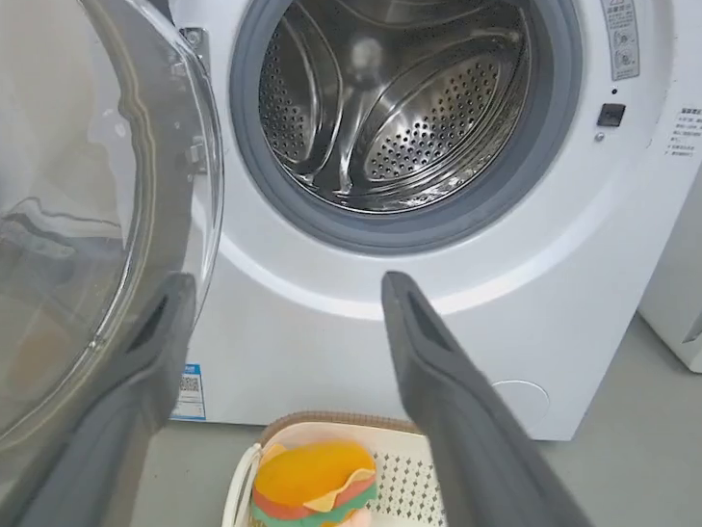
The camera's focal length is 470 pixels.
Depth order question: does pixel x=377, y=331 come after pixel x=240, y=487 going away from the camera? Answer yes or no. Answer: yes
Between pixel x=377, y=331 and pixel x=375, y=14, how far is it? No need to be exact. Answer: 519 millimetres
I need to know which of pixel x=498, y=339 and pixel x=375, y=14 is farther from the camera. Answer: pixel x=375, y=14
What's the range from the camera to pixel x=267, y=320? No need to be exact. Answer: 571 millimetres
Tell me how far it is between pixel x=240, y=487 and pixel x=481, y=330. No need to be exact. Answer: 332 millimetres
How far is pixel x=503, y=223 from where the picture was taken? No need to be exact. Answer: 541 millimetres
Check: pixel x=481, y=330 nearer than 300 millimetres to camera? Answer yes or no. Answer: no
